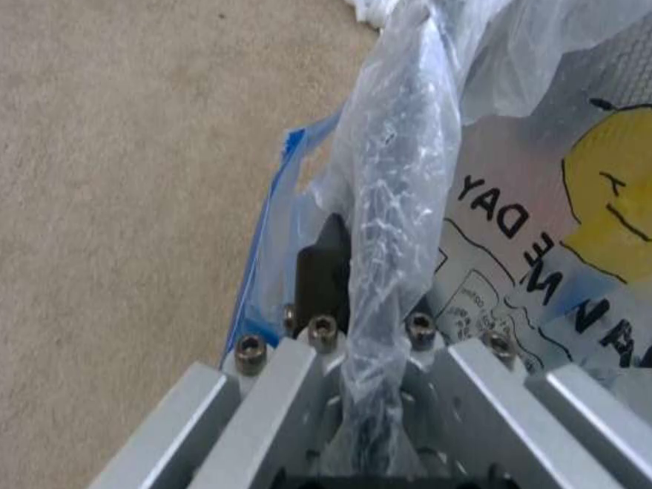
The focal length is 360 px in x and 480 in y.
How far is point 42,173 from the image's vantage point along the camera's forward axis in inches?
16.79

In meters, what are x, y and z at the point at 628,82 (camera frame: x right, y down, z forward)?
(0.135, -0.054, 0.165)

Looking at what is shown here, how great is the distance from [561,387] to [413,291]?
0.035 meters

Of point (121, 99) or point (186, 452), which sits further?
point (121, 99)

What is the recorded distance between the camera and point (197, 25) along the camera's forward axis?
1.876 ft

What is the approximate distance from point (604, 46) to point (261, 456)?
0.628ft

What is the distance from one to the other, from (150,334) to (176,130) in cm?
21.8

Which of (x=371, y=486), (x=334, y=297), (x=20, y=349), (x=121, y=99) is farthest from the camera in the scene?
(x=121, y=99)

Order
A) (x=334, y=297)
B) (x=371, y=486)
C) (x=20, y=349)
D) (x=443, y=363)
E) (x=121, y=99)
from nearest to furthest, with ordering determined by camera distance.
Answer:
(x=371, y=486), (x=443, y=363), (x=334, y=297), (x=20, y=349), (x=121, y=99)

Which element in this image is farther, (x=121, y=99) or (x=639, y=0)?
(x=121, y=99)

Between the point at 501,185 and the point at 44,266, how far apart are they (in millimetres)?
460

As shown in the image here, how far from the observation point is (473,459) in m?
0.083

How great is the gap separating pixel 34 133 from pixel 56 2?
7.34 inches

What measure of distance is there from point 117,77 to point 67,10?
0.384 ft

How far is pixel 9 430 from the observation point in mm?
350

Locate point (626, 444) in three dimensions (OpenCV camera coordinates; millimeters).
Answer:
(54, 27, 67)

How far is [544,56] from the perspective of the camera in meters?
0.142

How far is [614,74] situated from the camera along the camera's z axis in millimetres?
167

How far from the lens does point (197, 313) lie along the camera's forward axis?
43.4 centimetres

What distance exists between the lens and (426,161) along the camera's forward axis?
0.094 metres

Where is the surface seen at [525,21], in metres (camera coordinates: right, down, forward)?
(0.074, -0.062, 0.136)

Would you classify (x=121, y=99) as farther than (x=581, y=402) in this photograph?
Yes

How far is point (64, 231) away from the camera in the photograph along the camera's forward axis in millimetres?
415
